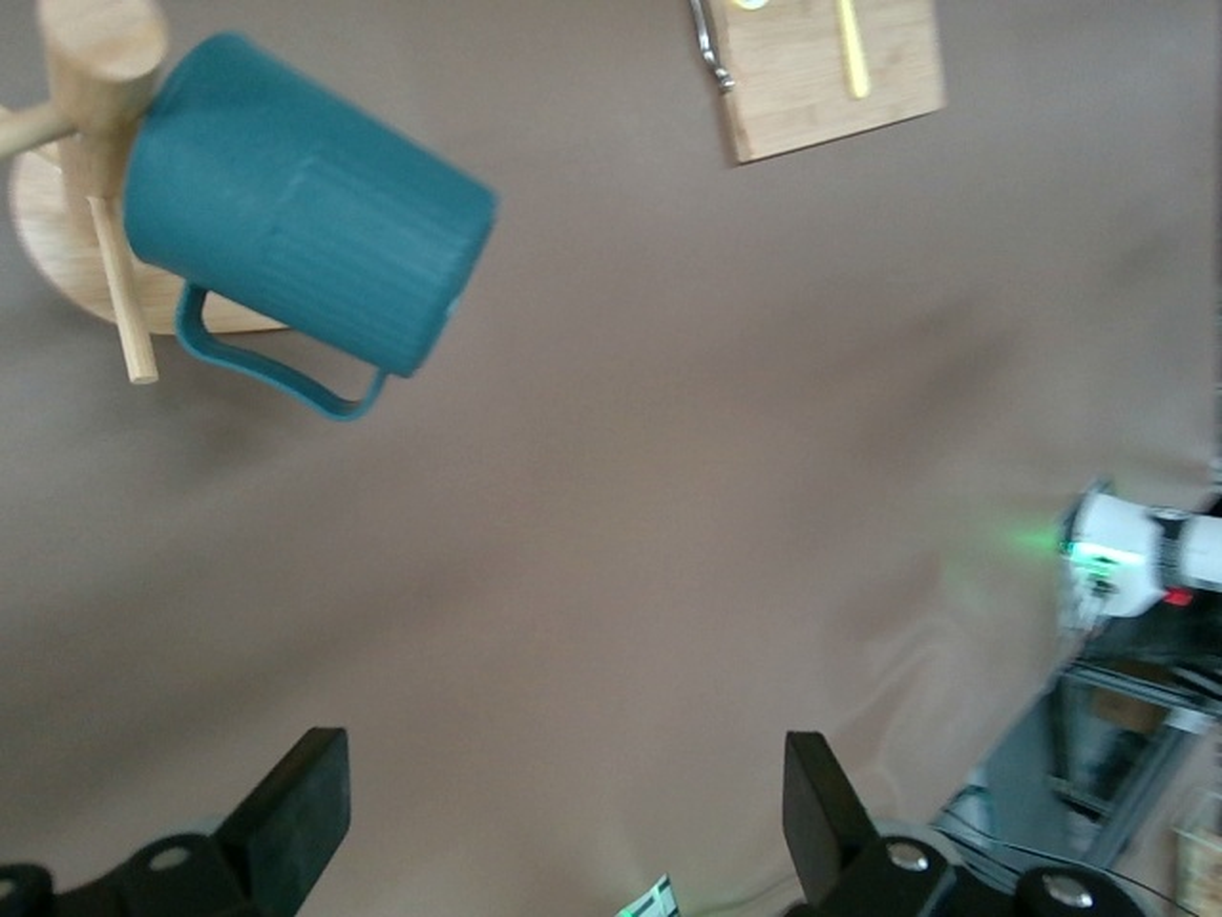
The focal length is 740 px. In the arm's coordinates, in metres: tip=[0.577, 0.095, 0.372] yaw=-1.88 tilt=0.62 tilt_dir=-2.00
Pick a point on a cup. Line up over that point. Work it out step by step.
Cup: pixel (306, 220)
Where the gripper would land: (258, 493)
Gap right in the image ≈ -0.020 m (measured parallel to the ground, though from here the point appears right of the landing spot)
Gap up in the image ≈ 0.128 m
Image right, in the arm's axes = (cos(yaw), sin(yaw)) = (cos(-1.88), sin(-1.88)) = (-0.304, -0.953)
Image up, in the arm's axes = (-sin(yaw), cos(yaw)) = (0.953, -0.304)
Move = gap right · image right + gap up · image up = -0.020 · (-0.304, -0.953) + 0.128 · (0.953, -0.304) = (0.128, -0.020) m
Goal = tip + move = (0.577, 0.095) + (0.128, -0.020) = (0.705, 0.075) m
Distance to move = √(0.128² + (-0.020)²) = 0.130 m
Already lined up (within 0.02 m)? 0.130 ≥ 0.02, so no
